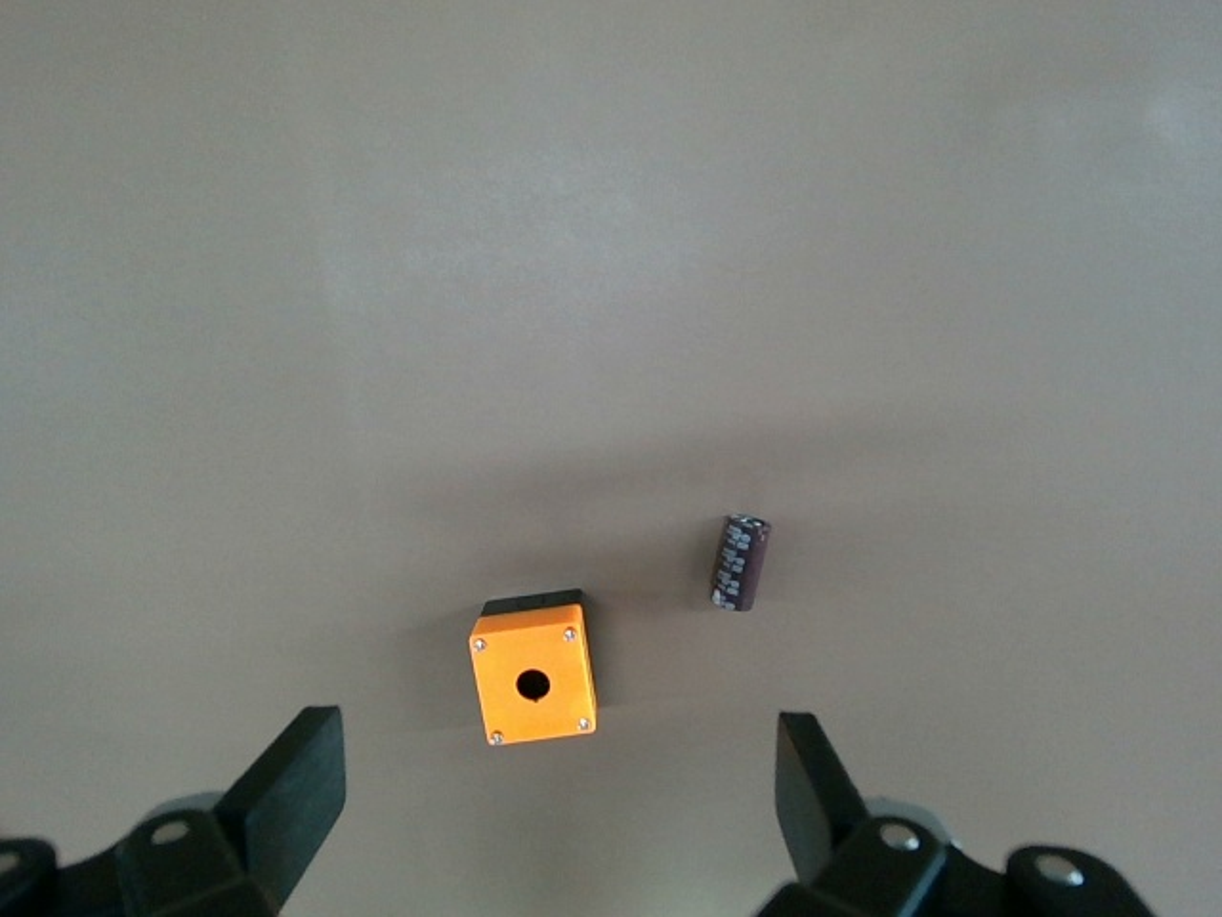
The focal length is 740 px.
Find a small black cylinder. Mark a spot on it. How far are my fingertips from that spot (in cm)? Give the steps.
Where the fingertips would meet: pixel (567, 730), depth ≈ 16.4 cm
Small black cylinder: pixel (743, 558), depth ≈ 50.5 cm
Ahead = object depth - fingertip depth = 50.5 - 16.4 = 34.1 cm
Right of the fingertips ≈ 9.8 cm
Down from the fingertips ≈ 0.7 cm
Total distance = √(ahead² + right² + down²) = √(34.1² + 9.8² + 0.7²) = 35.5 cm
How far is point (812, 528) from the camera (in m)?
0.530
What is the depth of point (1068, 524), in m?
0.533
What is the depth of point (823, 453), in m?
0.519
